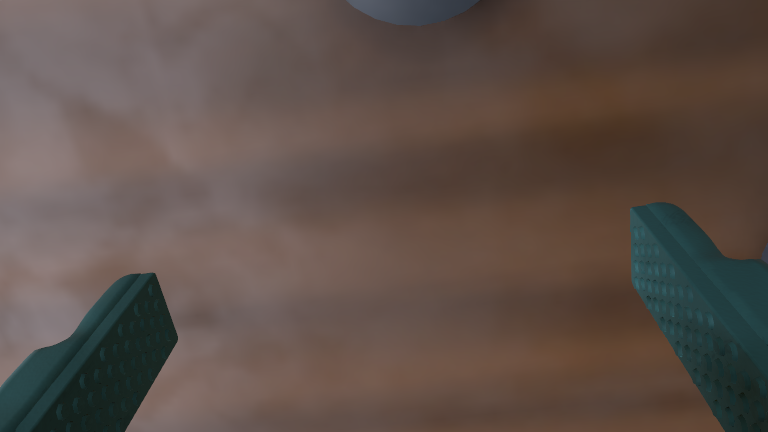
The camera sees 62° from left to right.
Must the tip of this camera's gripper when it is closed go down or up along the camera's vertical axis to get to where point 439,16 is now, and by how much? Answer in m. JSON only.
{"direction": "up", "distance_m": 0.064}

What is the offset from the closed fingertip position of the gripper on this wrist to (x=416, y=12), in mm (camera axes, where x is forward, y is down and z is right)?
(6, -65, 7)

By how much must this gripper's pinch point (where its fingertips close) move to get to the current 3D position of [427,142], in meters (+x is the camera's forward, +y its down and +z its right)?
(0.035, -0.036, 0.011)

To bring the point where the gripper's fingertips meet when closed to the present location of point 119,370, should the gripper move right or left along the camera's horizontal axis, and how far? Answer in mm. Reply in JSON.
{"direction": "left", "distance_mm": 56}

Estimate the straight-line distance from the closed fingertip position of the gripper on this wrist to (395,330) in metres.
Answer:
0.067

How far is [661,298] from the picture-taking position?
0.128m

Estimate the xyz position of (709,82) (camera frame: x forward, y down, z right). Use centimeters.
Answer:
(17.7, -3.7, 9.0)

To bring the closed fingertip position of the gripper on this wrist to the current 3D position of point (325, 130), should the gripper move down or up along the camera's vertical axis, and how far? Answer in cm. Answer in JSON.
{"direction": "up", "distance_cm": 3.9}

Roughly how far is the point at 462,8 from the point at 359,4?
1.01 inches

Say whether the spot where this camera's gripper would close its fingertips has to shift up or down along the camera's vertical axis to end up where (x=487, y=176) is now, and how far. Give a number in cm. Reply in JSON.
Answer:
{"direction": "up", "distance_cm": 2.6}

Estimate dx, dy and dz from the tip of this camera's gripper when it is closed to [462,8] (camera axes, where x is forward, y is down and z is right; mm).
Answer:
(6, -66, 18)

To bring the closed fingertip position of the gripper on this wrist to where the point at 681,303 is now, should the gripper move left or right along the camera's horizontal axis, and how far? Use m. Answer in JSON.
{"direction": "right", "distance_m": 0.053}

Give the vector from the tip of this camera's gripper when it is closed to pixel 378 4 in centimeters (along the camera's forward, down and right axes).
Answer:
(0.6, -6.7, -0.3)

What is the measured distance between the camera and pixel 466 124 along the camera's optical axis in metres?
0.185

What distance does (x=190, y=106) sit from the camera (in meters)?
0.186

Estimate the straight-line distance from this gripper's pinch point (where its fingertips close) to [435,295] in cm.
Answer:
5.9

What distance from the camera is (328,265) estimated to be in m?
0.205

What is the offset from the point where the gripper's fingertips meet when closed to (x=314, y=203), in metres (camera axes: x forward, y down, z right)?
(0.045, -0.018, -0.023)
